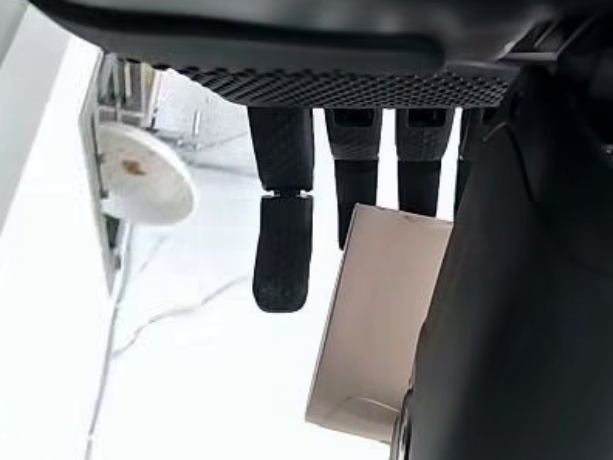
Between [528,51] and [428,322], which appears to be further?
[428,322]

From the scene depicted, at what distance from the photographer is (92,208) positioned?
0.625 m

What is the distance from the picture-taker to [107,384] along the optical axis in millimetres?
821

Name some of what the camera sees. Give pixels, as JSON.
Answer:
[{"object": "cup", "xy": [381, 315]}]

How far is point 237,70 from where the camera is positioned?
0.079m

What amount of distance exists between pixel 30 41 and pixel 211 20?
0.424m

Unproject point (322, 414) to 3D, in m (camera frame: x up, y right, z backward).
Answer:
(-0.062, 0.006, -0.165)

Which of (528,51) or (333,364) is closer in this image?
(528,51)

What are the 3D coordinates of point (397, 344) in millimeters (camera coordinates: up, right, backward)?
(-38, 30, -154)

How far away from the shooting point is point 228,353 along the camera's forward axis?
0.887 meters

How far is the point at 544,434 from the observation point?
7.9 cm

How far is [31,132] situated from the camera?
382 millimetres

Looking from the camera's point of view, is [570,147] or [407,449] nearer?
[570,147]

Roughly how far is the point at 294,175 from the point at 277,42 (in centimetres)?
9.3

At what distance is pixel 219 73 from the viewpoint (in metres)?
0.085

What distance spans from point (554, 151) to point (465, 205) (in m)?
0.024

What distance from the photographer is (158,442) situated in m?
0.803

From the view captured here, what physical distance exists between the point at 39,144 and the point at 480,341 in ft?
1.285
